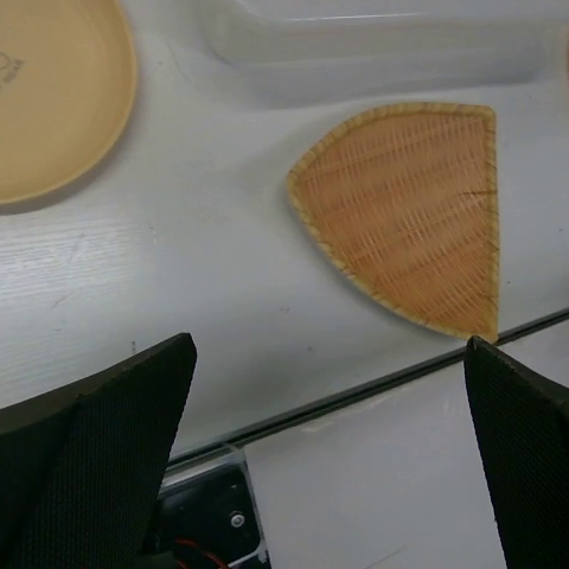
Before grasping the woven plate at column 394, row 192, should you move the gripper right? yep
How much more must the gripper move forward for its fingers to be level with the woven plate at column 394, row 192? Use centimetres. roughly 25.9 centimetres
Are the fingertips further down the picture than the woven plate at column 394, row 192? yep
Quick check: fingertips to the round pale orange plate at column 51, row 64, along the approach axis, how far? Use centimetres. roughly 23.4 centimetres
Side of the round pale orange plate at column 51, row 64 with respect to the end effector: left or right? left
